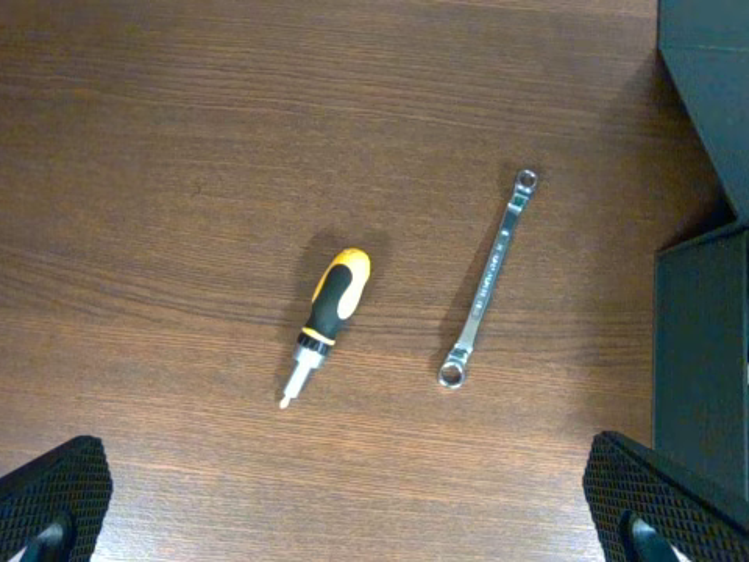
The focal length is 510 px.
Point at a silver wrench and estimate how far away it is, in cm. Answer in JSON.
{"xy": [451, 377], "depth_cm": 35.8}
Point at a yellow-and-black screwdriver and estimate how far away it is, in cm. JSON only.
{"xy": [344, 280], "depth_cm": 33.8}
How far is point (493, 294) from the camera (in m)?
0.366
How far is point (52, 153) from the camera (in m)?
0.390
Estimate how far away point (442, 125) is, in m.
0.386
